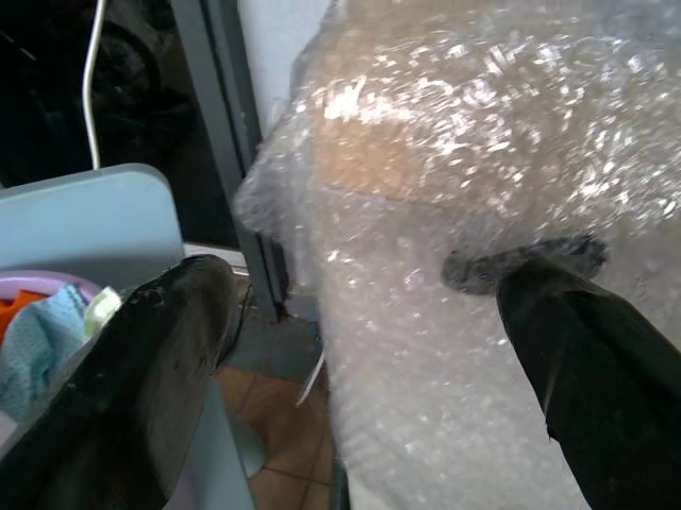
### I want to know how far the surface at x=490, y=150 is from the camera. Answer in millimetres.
Its depth is about 115 mm.

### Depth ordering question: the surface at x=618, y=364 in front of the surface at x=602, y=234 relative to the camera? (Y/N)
Y

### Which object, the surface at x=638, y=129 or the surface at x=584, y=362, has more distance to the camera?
The surface at x=638, y=129 is the more distant one.

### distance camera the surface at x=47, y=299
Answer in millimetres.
The depth is 377 mm.

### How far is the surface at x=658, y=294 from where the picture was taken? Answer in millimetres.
Close to 115 mm.

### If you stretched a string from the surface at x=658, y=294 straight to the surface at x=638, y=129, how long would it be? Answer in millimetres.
Close to 45 mm.

